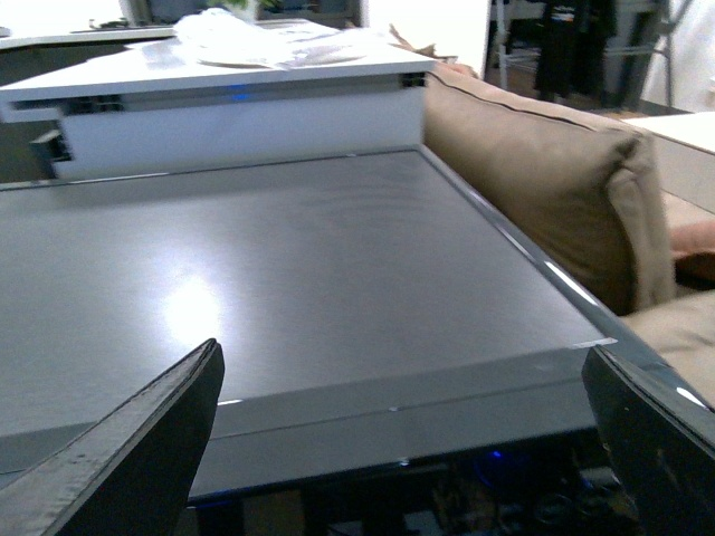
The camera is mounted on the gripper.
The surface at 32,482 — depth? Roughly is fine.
Approximately 6 cm.
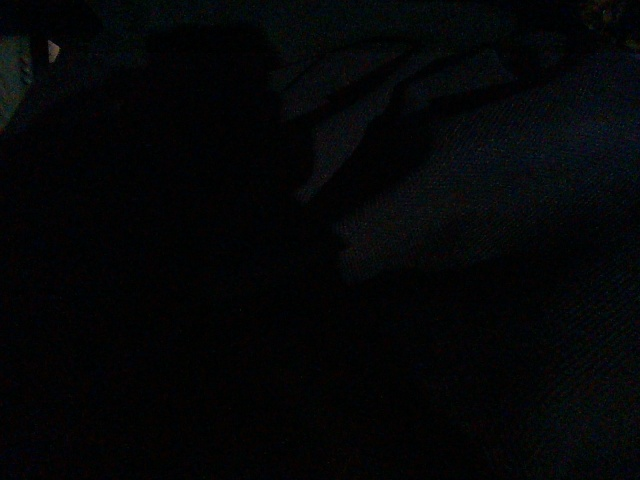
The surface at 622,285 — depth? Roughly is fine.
Approximately 7 cm.
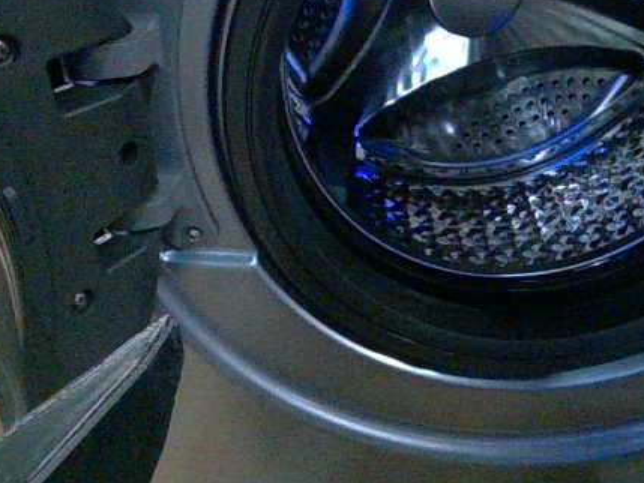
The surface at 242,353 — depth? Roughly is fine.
Approximately 37 cm.
